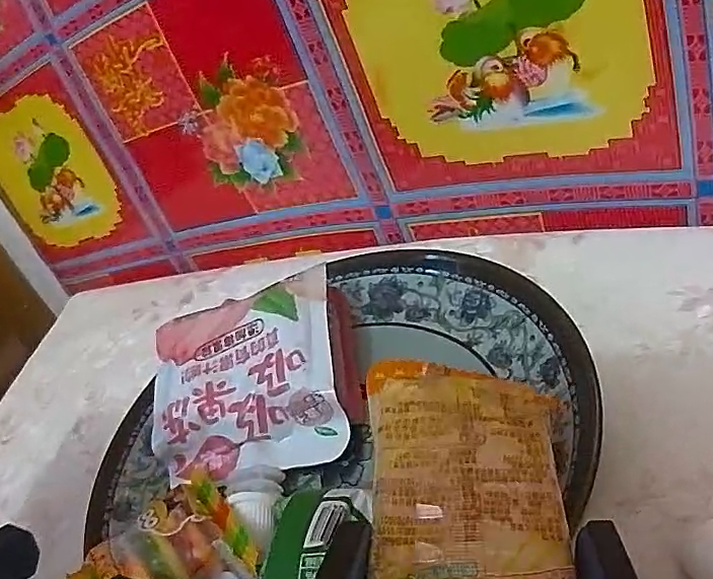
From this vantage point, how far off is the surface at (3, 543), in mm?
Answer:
~166 millimeters
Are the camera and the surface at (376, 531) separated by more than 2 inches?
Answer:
Yes
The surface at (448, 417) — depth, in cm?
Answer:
~12.8 centimeters
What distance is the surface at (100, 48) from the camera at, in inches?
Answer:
~11.3 inches
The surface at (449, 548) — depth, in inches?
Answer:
~4.0 inches
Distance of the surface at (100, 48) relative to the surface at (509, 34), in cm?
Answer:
~20.2 centimeters
